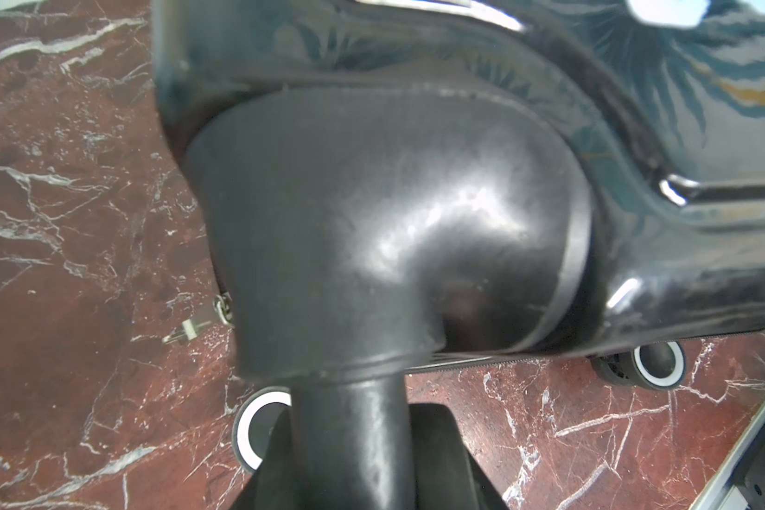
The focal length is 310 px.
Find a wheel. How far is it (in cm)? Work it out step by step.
Pixel: (656, 362)
Edge pixels: (624, 371), (685, 363)
Size in the image = √((685 - 624)² + (371 - 363)²) = 62 px
Real size ≈ 5.3 cm
Distance from the camera = focal length · real size / size in the image = 310 · 5.3 / 62 = 26.5 cm
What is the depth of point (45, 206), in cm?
24.6
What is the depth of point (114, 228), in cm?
25.2
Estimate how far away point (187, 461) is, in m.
0.23
